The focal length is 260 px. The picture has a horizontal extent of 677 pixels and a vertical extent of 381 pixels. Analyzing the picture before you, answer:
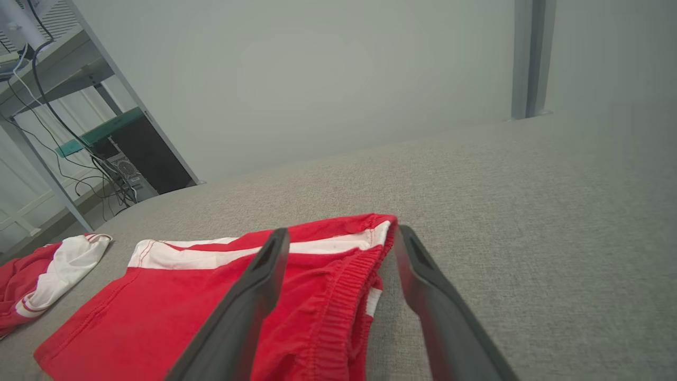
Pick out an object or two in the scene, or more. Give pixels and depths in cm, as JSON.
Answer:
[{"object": "garment", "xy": [158, 301], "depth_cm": 24.5}]

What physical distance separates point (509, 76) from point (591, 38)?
0.151 metres

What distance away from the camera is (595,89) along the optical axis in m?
0.522

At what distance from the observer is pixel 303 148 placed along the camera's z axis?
0.733 meters

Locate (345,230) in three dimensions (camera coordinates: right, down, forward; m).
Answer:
(0.006, 0.016, 0.217)

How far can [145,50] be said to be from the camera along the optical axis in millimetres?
634

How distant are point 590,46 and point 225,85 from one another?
80.1 centimetres

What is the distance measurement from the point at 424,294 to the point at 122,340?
0.259 m

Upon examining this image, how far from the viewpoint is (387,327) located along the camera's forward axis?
0.164 metres

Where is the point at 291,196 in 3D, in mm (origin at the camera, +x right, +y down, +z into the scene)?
(-61, -20, 339)

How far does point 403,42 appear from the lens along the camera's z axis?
536 millimetres

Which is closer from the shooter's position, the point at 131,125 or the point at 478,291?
the point at 478,291

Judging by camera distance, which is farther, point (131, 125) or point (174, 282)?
point (131, 125)

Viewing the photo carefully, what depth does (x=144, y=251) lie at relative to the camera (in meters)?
0.305

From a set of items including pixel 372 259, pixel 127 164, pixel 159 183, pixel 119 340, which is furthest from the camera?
pixel 159 183

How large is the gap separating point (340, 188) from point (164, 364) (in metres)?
0.228

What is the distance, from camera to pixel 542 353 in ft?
0.429

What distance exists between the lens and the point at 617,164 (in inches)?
8.38
